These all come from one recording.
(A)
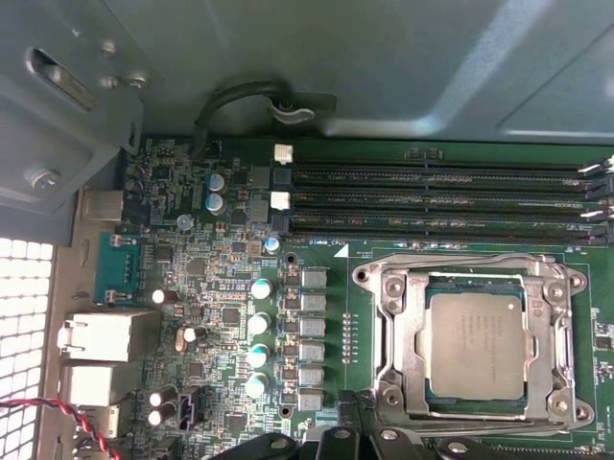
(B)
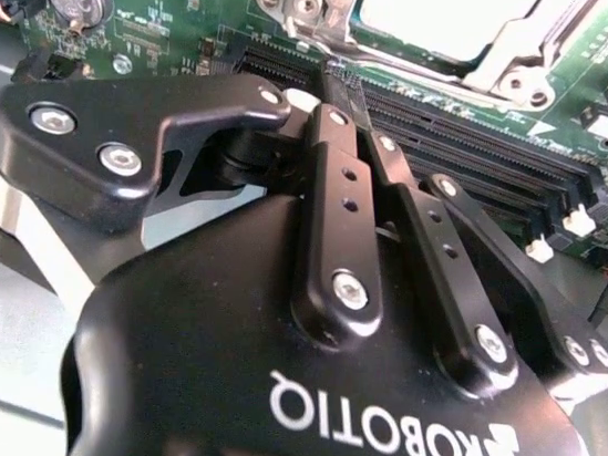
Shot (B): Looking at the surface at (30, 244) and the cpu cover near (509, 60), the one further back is the cpu cover near (509, 60).
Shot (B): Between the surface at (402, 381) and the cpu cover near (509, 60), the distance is 11.1 cm.
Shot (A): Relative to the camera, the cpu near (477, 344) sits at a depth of 15.7 cm.
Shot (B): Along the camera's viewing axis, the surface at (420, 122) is 16.0 cm out.
